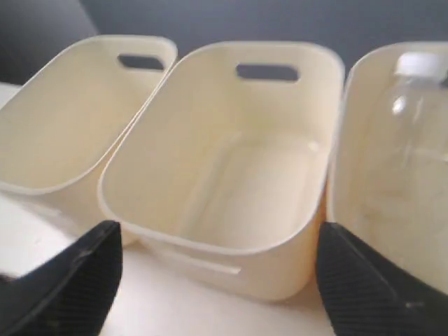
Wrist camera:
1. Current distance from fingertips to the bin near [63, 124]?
Approximately 41.0 centimeters
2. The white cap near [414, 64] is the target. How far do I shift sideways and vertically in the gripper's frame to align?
18.7 centimeters to the right and 3.5 centimeters up
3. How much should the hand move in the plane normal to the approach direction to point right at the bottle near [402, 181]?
20.0 centimeters to the right and 9.0 centimeters down
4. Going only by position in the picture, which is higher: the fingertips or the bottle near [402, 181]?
The bottle near [402, 181]
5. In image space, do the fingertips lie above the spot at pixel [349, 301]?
Yes
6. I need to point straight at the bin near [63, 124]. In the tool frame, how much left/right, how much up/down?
20.8 centimeters to the left and 5.4 centimeters down
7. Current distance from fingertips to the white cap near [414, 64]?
Approximately 30.5 centimeters
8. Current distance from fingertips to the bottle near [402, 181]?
Approximately 32.6 centimeters
